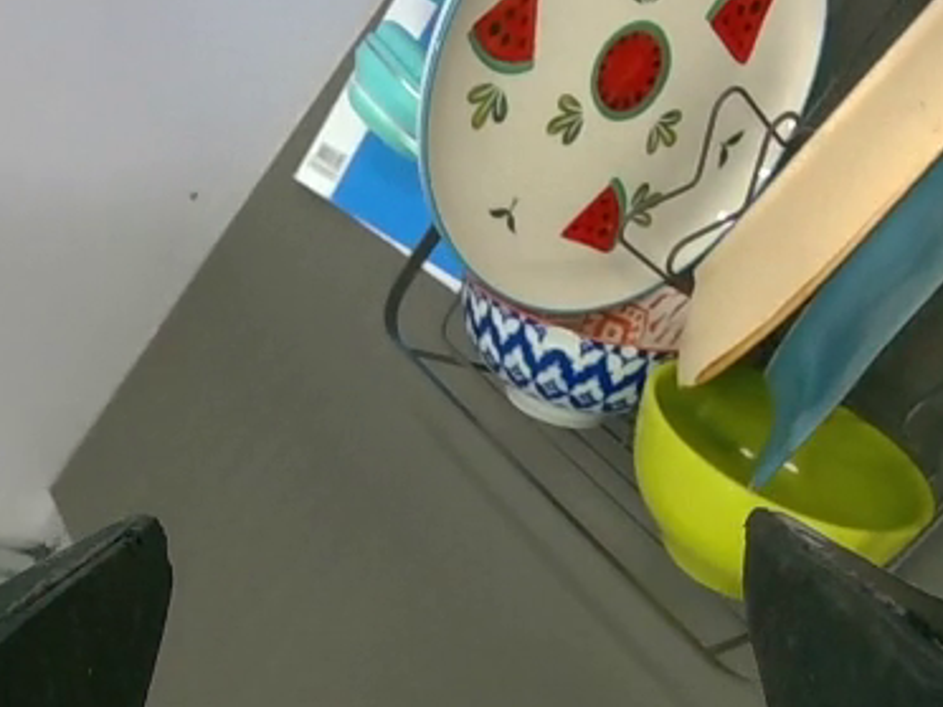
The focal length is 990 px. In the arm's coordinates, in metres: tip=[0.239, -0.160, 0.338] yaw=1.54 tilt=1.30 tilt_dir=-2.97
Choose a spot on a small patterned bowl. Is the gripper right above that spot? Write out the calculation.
Small patterned bowl: pixel (558, 361)
Spot straight below the gripper: (927, 686)
Error right in the picture ≈ -0.092 m
Error up in the picture ≈ 0.120 m
Picture right, in the arm's axes = (cos(yaw), sin(yaw)) = (cos(1.54), sin(1.54)) = (0.031, 1.000)
Picture up, in the arm's axes = (-sin(yaw), cos(yaw)) = (-1.000, 0.031)
Move = error right * picture right + error up * picture up = -0.092 * (0.031, 1.000) + 0.120 * (-1.000, 0.031) = (-0.123, -0.088) m
New position = tip + move = (0.239, -0.160) + (-0.123, -0.088) = (0.116, -0.248) m
Length of the move = sqrt((-0.123)^2 + (-0.088)^2) = 0.151 m
Lined up (within 0.02 m)? 0.151 >= 0.02, so no
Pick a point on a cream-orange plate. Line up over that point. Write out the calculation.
Cream-orange plate: pixel (913, 127)
Spot straight below the gripper: (927, 686)
Error right in the picture ≈ 0.056 m
Error up in the picture ≈ 0.126 m
Picture right, in the arm's axes = (cos(yaw), sin(yaw)) = (cos(1.54), sin(1.54)) = (0.031, 1.000)
Picture up, in the arm's axes = (-sin(yaw), cos(yaw)) = (-1.000, 0.031)
Move = error right * picture right + error up * picture up = 0.056 * (0.031, 1.000) + 0.126 * (-1.000, 0.031) = (-0.124, 0.060) m
New position = tip + move = (0.239, -0.160) + (-0.124, 0.060) = (0.115, -0.100) m
Length of the move = sqrt((-0.124)^2 + 0.060^2) = 0.138 m
Lined up to begin with (within 0.02 m)? 0.138 >= 0.02, so no
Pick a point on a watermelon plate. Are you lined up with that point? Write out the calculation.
Watermelon plate: pixel (622, 51)
Spot straight below the gripper: (927, 686)
Error right in the picture ≈ -0.051 m
Error up in the picture ≈ 0.244 m
Picture right, in the arm's axes = (cos(yaw), sin(yaw)) = (cos(1.54), sin(1.54)) = (0.031, 1.000)
Picture up, in the arm's axes = (-sin(yaw), cos(yaw)) = (-1.000, 0.031)
Move = error right * picture right + error up * picture up = -0.051 * (0.031, 1.000) + 0.244 * (-1.000, 0.031) = (-0.246, -0.043) m
New position = tip + move = (0.239, -0.160) + (-0.246, -0.043) = (-0.007, -0.203) m
Length of the move = sqrt((-0.246)^2 + (-0.043)^2) = 0.250 m
Lined up (within 0.02 m)? 0.250 >= 0.02, so no
